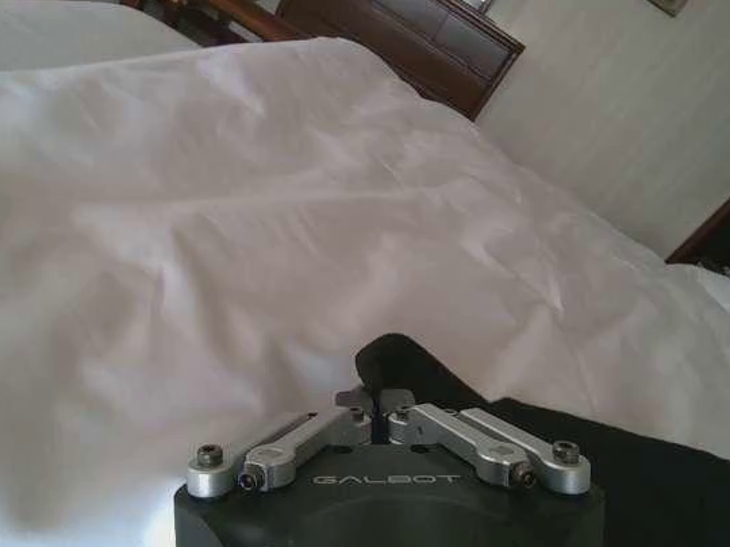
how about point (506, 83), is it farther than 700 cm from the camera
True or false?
false
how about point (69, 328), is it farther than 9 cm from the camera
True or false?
true
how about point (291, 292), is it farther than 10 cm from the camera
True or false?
true
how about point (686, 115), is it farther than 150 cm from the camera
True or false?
true
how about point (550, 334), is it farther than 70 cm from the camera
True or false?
false
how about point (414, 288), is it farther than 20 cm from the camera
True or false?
true
